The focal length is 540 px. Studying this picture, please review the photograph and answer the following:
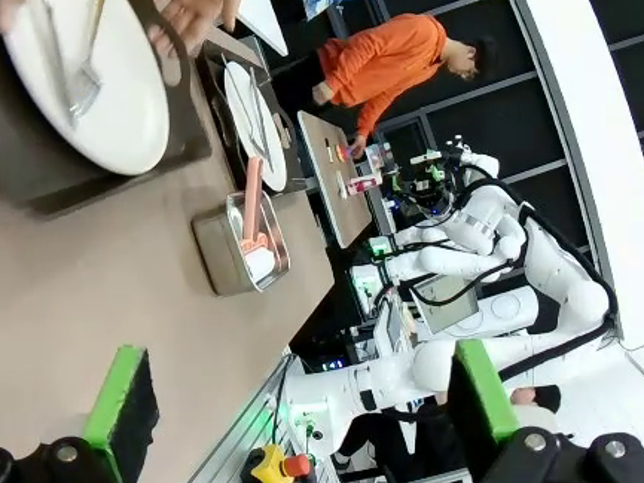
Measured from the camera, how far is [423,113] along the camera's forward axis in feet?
14.26

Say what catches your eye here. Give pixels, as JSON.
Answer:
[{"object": "held tray", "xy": [23, 144]}]

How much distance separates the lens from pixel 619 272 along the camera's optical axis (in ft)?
12.51

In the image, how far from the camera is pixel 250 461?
88.7cm

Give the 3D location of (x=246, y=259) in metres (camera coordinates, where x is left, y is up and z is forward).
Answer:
(0.094, -0.023, 0.667)

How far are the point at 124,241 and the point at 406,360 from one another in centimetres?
77.8

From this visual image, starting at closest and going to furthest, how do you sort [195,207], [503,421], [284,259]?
[503,421], [195,207], [284,259]

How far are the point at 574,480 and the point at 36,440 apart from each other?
334 millimetres

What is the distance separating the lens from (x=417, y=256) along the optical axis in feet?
7.48

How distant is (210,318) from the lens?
61.6cm

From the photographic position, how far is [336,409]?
1110 millimetres

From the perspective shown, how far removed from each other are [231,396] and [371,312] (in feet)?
5.60

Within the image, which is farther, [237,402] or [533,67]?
[533,67]

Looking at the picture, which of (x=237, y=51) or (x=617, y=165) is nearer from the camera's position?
(x=237, y=51)

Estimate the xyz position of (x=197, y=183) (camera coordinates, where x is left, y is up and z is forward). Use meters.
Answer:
(0.164, 0.075, 0.692)

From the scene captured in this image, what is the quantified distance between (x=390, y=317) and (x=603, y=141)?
2.37 m

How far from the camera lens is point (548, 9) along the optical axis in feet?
11.85

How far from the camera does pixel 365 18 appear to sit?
4537 mm
